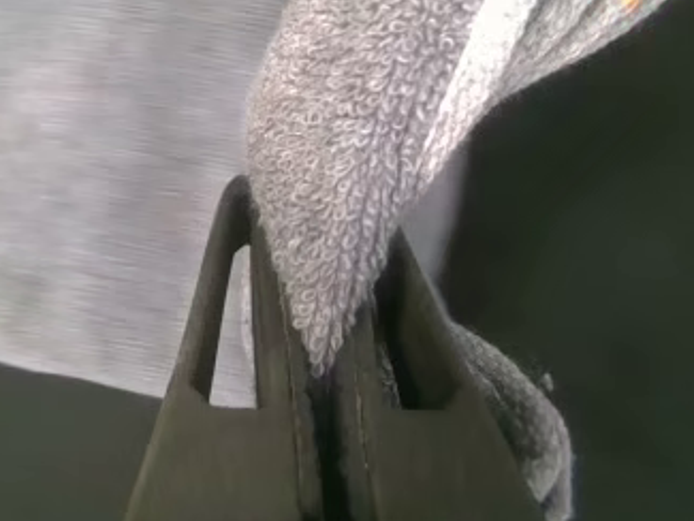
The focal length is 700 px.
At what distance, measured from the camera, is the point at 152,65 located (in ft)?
0.69

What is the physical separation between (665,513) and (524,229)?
108 millimetres

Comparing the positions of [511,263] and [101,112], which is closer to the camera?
[101,112]

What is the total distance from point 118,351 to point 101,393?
0.02 meters

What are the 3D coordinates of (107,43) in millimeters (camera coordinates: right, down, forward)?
(-76, -69, 208)

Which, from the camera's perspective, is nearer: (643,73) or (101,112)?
(101,112)

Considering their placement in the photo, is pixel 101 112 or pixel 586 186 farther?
pixel 586 186

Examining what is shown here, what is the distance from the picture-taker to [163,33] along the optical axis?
0.21 meters

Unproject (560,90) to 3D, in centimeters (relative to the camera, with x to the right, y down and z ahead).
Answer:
(6.8, -5.5, 23.4)

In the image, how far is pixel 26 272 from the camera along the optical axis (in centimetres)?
21.5

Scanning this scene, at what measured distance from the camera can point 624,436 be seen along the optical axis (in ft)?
0.82

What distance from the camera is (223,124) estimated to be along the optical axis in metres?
0.21

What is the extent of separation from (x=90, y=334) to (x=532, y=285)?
0.479 feet

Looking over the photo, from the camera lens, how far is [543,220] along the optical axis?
0.779 feet

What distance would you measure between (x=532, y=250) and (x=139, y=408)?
0.14 metres

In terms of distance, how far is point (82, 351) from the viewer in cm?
22.0

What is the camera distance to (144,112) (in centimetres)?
21.2

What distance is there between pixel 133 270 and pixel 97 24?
0.08 meters

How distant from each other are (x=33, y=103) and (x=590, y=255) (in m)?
0.19

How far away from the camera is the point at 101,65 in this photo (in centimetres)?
20.9

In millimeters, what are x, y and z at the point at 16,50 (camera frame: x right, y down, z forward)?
(-105, -67, 205)
